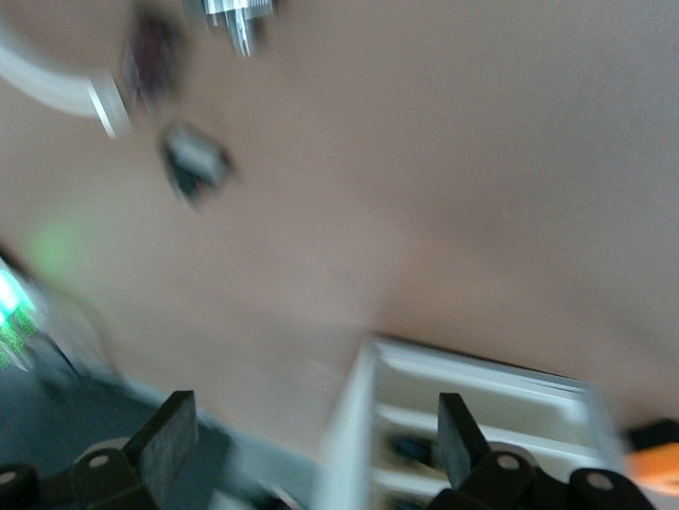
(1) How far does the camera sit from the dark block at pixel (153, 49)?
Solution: The camera's distance to the dark block at pixel (153, 49) comes out to 280 millimetres.
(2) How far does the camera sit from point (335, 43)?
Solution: The camera's distance to point (335, 43) comes out to 275 millimetres.
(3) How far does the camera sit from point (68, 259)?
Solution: The camera's distance to point (68, 259) comes out to 501 millimetres.
